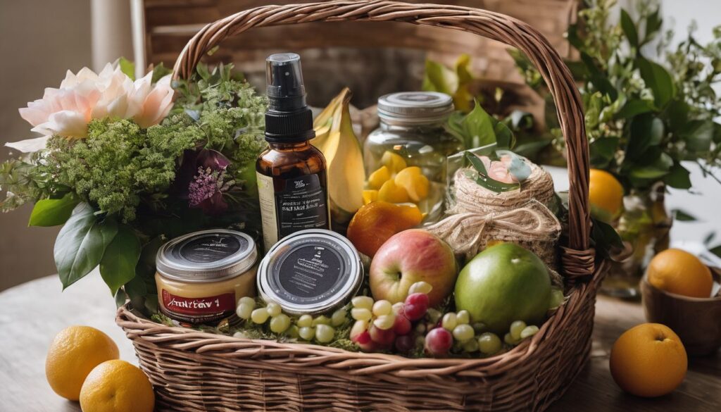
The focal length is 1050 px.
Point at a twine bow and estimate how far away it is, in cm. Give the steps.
Position in the image: (501, 227)
Edges: (427, 229), (558, 221)
Span in the image = sqrt((558 - 427)^2 + (229 - 221)^2) = 131 px
Real span ≈ 11.0 cm
Depth = focal length * real span / span in the image = 1050 * 11.0 / 131 = 88.2 cm
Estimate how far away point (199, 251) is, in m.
0.881
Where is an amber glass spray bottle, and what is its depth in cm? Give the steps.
Position in the image: (290, 156)
Edges: (286, 53), (294, 232)
Span in the image = sqrt((294 - 286)^2 + (232 - 53)^2) = 179 px
Real span ≈ 15.3 cm
Depth = focal length * real span / span in the image = 1050 * 15.3 / 179 = 89.7 cm
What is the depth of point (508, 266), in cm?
81.9
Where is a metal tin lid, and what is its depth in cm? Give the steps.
Position in the image: (310, 272)
Edges: (258, 282), (360, 263)
Span in the image = sqrt((360 - 258)^2 + (282 - 263)^2) = 104 px
Real span ≈ 8.7 cm
Depth = focal length * real span / span in the image = 1050 * 8.7 / 104 = 87.8 cm
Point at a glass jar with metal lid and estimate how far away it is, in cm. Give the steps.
Position in the image: (411, 151)
Edges: (405, 201), (417, 91)
Span in the image = sqrt((417 - 405)^2 + (201 - 91)^2) = 111 px
Real span ≈ 10.6 cm
Depth = focal length * real span / span in the image = 1050 * 10.6 / 111 = 100.3 cm
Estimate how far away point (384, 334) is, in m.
0.805
